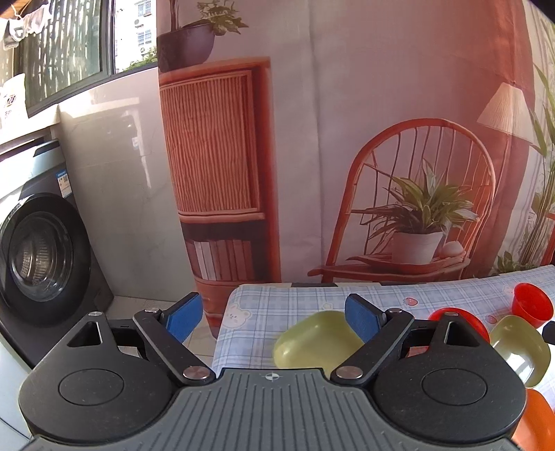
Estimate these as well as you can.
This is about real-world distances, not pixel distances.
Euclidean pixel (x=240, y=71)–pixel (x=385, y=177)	30.5 centimeters
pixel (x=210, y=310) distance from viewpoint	59.1 centimeters
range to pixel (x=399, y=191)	43.9 centimeters
